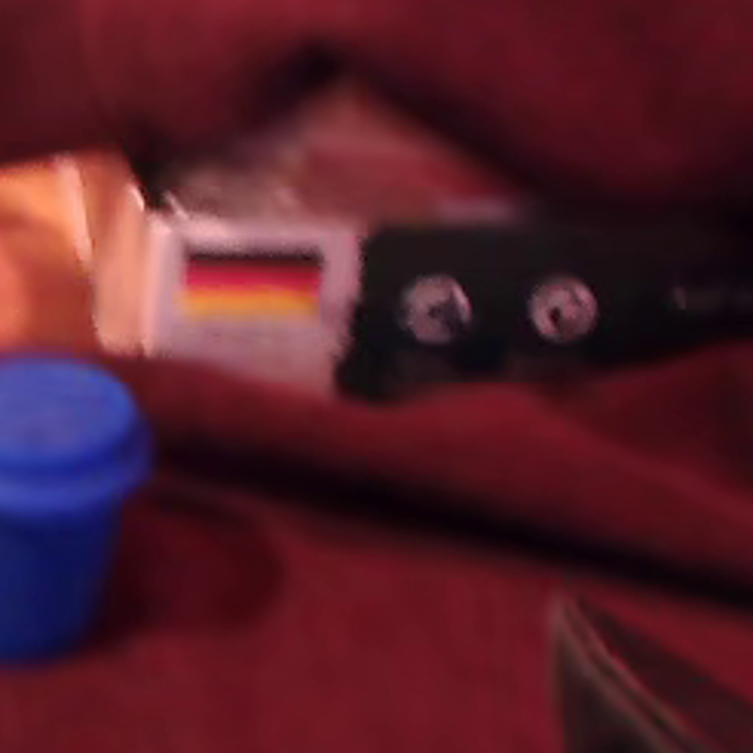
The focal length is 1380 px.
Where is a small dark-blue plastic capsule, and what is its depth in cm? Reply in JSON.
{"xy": [22, 506], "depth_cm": 19.5}
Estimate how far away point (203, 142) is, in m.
0.227
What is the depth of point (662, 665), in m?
0.111
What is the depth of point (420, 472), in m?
0.243
